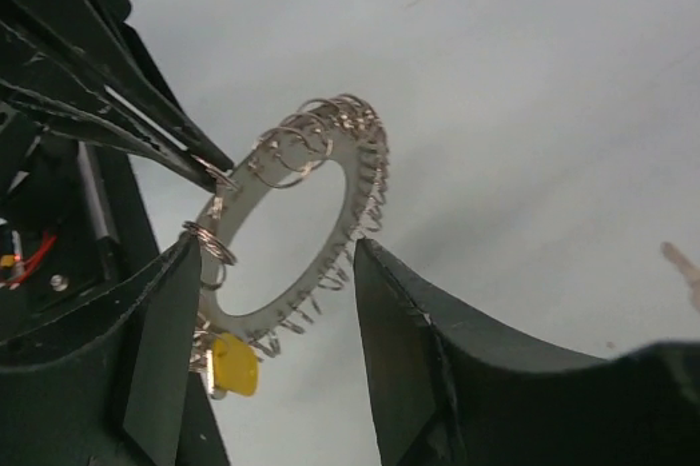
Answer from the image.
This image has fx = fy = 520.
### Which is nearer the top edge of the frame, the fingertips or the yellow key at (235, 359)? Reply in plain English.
The fingertips are closer to the top edge than the yellow key at (235, 359).

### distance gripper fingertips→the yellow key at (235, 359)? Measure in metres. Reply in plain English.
The yellow key at (235, 359) sits 0.091 metres from the gripper's fingertips.

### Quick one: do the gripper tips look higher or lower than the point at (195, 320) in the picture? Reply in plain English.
The gripper tips are higher in the picture.

